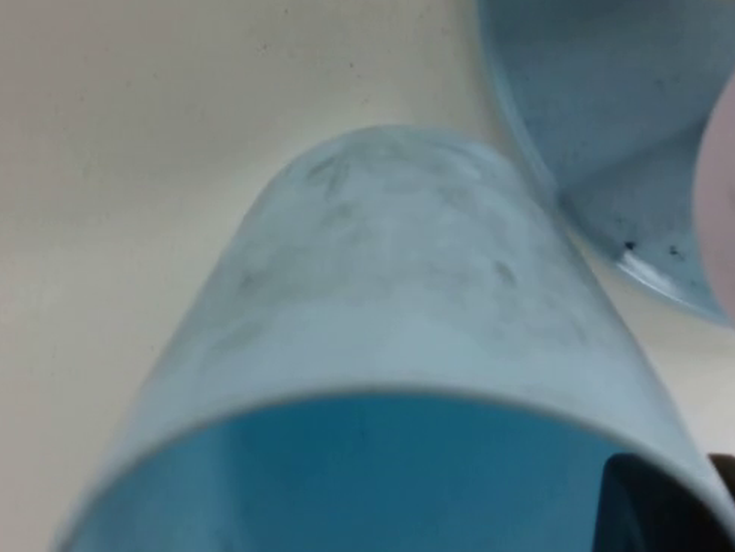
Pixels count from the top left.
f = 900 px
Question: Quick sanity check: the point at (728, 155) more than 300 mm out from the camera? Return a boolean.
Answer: False

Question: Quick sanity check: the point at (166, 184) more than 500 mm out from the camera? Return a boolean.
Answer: False

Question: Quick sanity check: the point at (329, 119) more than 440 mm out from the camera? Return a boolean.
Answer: False

